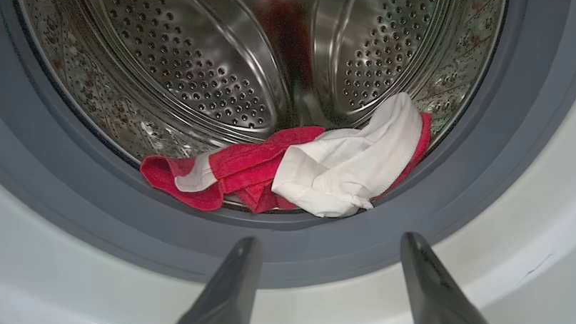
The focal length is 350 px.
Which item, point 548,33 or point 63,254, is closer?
point 548,33

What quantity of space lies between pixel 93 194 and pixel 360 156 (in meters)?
0.176

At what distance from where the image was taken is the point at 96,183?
0.219 meters

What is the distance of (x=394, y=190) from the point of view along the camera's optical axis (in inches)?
10.55

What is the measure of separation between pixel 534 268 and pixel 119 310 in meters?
0.302

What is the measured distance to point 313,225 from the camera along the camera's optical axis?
10.50 inches

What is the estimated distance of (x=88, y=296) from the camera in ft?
0.784

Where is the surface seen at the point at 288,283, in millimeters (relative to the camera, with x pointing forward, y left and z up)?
(251, 0, -89)

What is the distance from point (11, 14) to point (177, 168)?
0.417 ft

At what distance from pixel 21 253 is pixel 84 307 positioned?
0.184 ft

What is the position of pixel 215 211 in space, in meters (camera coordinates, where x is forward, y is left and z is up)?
(0.273, 0.055, -0.039)

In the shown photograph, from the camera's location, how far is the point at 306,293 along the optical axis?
259 millimetres

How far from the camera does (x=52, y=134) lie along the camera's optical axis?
20.5cm

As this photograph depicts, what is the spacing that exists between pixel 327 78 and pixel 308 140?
0.782 feet

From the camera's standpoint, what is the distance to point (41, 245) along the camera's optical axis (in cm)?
21.3

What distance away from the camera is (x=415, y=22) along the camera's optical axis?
45.6 cm

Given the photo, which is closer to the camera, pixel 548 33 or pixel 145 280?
pixel 548 33

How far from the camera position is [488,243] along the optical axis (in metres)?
0.237

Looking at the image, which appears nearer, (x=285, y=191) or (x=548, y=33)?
(x=548, y=33)

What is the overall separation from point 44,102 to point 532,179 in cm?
29.6

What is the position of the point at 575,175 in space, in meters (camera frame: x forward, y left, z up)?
(0.203, -0.191, -0.009)
